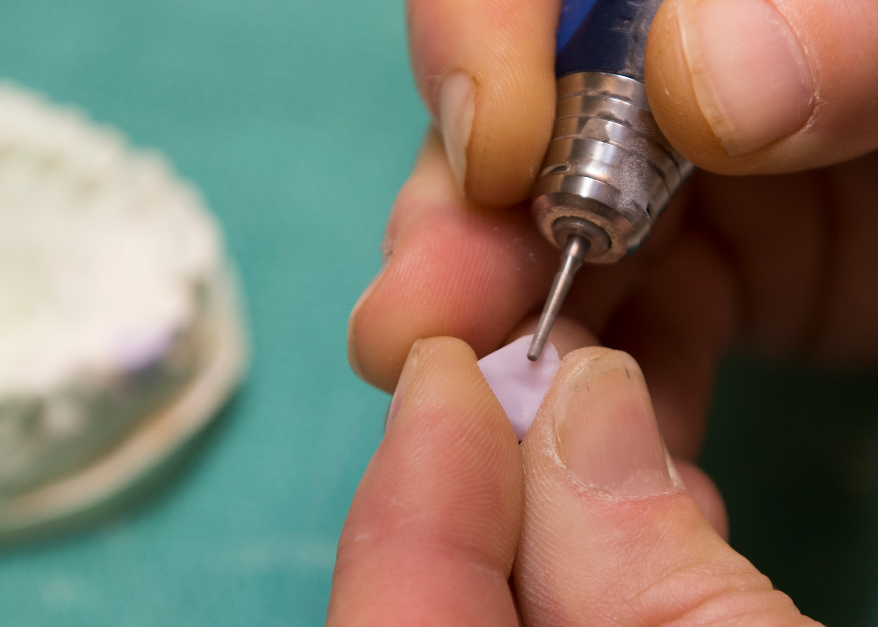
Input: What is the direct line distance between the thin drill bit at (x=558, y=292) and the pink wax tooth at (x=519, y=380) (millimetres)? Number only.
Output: 11
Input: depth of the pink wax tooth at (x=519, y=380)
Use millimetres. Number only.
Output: 117
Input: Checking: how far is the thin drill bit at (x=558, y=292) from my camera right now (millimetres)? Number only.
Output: 116
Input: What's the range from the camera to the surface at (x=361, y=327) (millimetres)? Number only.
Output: 126
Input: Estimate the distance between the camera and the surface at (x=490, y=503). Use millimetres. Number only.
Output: 104
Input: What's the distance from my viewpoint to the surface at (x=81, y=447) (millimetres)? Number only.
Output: 160
